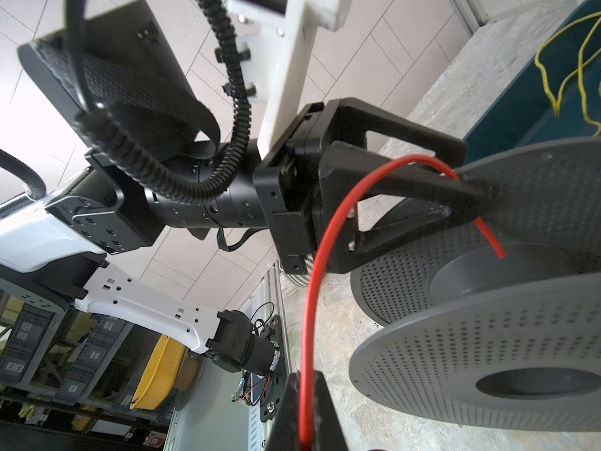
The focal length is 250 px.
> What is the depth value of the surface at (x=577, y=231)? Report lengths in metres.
0.130 metres
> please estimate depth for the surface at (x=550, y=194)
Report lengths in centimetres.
12.2 centimetres
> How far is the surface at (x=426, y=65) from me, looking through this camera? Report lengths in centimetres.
62.3 centimetres
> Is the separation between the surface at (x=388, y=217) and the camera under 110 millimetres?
No
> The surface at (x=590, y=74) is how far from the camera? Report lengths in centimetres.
28.8 centimetres
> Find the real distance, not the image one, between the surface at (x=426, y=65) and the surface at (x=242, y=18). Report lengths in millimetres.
659 millimetres
